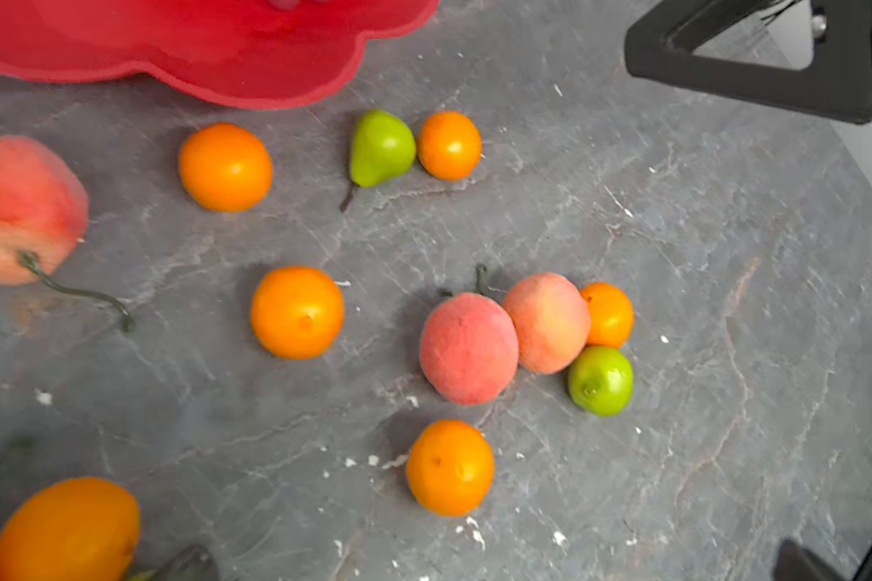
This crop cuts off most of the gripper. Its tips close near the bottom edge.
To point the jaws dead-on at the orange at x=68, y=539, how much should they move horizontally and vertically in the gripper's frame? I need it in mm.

left 111 millimeters; down 44 millimeters

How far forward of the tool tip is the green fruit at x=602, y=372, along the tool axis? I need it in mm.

149 millimeters

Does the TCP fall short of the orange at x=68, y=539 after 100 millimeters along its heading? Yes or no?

no

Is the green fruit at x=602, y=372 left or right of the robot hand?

right

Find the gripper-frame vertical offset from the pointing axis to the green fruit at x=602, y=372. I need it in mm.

down 80 millimeters

